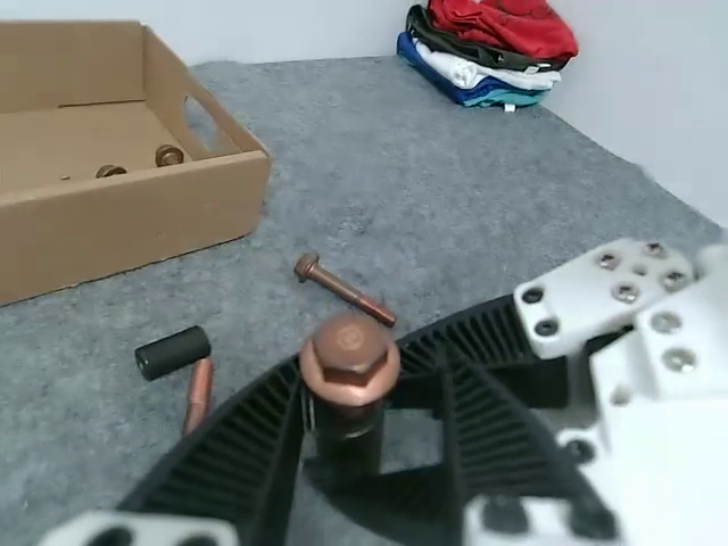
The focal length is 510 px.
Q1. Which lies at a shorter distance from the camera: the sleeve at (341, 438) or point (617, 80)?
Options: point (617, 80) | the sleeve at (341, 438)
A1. the sleeve at (341, 438)

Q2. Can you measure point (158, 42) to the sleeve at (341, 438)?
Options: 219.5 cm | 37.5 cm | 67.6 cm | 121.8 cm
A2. 37.5 cm

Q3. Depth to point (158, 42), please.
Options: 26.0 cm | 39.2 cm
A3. 39.2 cm

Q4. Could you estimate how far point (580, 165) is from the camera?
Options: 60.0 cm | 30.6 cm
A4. 60.0 cm

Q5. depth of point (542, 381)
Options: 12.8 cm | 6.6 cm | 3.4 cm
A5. 12.8 cm

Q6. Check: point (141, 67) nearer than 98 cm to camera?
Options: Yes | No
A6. Yes

